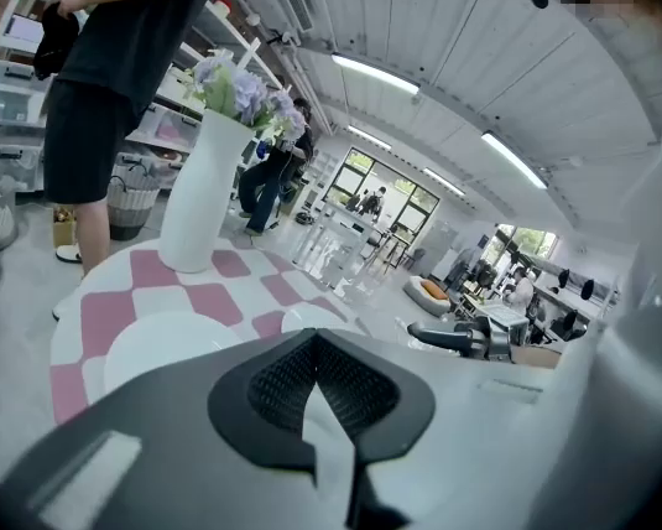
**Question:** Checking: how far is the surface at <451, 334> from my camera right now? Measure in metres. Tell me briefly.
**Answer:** 0.226 metres from the camera.

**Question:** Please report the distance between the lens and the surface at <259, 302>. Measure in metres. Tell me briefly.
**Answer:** The camera is 0.298 metres from the surface at <259, 302>.

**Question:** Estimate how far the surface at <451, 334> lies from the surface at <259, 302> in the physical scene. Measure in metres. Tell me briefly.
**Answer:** It comes to 0.288 metres.

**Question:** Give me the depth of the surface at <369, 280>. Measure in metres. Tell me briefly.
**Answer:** Approximately 2.980 metres.

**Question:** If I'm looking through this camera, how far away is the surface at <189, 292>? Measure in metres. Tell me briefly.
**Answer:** Maybe 0.224 metres.

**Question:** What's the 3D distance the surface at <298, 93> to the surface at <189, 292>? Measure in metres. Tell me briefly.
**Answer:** They're about 4.659 metres apart.

